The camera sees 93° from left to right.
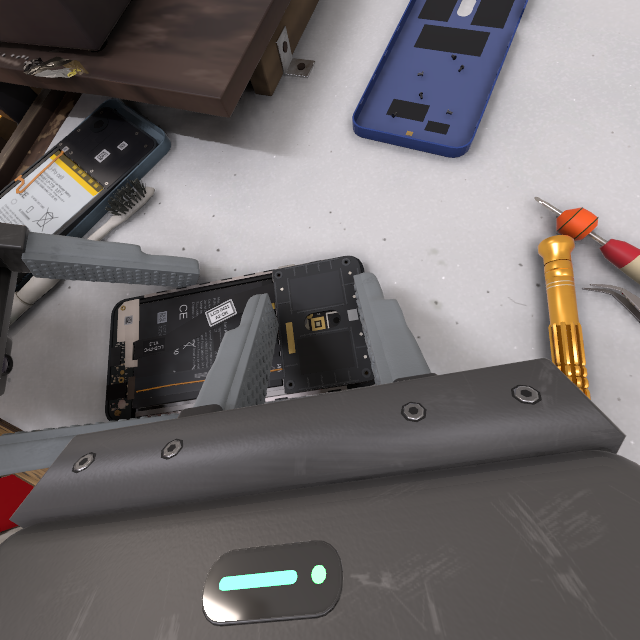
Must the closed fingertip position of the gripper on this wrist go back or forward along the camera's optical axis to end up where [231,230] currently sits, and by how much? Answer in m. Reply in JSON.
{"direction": "forward", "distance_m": 0.043}

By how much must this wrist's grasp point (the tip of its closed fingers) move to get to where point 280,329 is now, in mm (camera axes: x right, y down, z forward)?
(-18, 15, 10)

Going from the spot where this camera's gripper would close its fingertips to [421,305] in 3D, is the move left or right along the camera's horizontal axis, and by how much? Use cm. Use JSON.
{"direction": "right", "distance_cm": 5.8}

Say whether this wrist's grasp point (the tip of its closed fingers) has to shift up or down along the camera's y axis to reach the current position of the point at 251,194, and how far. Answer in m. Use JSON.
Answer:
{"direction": "up", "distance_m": 0.074}

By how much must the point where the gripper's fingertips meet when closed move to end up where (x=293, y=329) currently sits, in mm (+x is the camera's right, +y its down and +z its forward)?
(-11, 15, 9)

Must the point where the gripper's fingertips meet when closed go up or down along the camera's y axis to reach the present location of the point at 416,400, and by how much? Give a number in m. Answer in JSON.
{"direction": "down", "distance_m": 0.026}

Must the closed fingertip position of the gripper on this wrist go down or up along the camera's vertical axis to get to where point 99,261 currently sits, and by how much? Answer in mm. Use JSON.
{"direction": "up", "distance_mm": 19}

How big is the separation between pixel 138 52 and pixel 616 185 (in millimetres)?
286

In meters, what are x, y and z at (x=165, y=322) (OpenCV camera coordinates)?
(-0.092, 0.001, 0.178)

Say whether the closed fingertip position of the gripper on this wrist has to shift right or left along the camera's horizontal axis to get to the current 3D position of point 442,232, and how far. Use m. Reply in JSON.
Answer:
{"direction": "right", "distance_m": 0.074}

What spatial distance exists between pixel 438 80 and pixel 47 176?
285 millimetres

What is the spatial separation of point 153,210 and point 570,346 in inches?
10.12

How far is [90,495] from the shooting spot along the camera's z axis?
0.191 feet

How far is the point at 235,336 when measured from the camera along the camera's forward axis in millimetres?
119

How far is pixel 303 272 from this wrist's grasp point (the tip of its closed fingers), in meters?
0.025

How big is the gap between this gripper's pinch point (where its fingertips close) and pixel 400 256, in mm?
60

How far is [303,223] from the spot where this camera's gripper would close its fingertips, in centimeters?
6.3

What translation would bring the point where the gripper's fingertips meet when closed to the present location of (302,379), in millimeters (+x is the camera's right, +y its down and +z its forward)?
(-6, 40, 1)

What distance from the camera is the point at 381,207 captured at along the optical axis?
184mm

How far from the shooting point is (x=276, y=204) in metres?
0.196
